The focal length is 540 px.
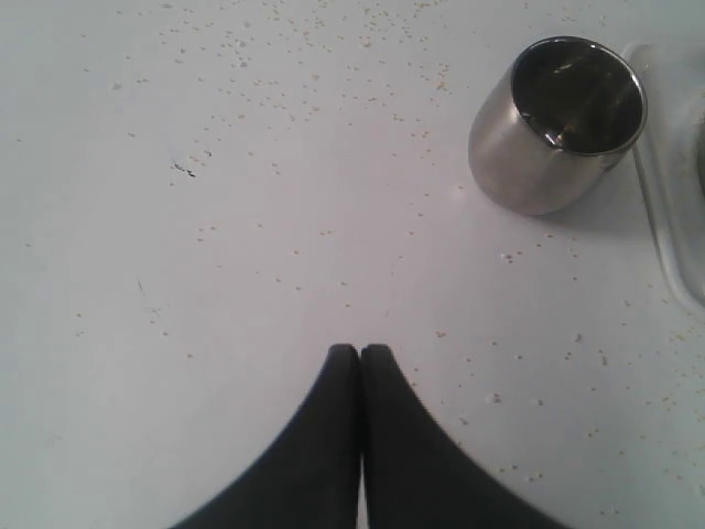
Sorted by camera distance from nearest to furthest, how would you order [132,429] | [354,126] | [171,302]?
1. [132,429]
2. [171,302]
3. [354,126]

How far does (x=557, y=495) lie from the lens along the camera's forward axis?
25.5 cm

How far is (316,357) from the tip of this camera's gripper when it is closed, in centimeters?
15.3

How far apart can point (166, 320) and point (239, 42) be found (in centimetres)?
17.7

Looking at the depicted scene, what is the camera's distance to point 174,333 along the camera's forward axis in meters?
0.266

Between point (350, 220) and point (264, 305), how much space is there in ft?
0.217

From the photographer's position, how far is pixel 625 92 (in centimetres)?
26.7

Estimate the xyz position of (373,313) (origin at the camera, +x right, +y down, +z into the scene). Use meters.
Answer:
(0.012, 0.038, 0.280)

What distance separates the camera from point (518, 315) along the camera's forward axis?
0.287 m

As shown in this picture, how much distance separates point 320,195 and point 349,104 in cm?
6.5

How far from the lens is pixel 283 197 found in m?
0.300

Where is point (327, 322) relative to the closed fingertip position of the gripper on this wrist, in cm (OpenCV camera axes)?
(-1.3, 1.0, 15.6)

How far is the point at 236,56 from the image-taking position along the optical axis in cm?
33.2

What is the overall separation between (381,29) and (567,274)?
191mm

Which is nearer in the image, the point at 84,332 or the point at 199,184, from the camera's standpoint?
the point at 84,332

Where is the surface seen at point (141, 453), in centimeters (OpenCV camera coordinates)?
(-9.4, 9.6, 24.5)

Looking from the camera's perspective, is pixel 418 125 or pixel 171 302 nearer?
pixel 171 302

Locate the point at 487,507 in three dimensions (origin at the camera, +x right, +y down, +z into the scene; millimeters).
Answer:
(16, 30, 62)

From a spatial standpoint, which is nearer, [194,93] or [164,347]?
[164,347]

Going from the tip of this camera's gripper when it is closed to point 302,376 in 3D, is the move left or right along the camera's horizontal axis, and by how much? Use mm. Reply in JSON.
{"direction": "left", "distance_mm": 25}

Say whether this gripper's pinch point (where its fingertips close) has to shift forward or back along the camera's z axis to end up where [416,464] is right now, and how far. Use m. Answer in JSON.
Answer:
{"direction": "back", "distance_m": 0.047}

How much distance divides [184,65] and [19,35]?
0.320 ft

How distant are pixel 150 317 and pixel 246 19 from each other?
0.195 meters

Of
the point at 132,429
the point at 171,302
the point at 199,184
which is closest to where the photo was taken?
the point at 132,429

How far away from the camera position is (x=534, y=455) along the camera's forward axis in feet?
0.857

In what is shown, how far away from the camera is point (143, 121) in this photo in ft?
1.014

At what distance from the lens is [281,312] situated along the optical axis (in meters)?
0.276
